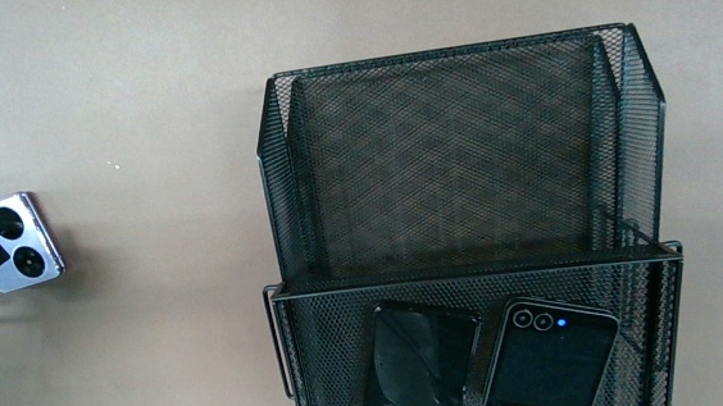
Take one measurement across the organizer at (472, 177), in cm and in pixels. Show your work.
Real span ~ 25.4 cm
Edges: (269, 316), (681, 265)
Apparent span = sqrt((681 - 269)**2 + (316 - 265)**2) = 415 px
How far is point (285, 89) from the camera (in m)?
0.37
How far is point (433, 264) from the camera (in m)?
0.46
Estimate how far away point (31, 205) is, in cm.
47.3
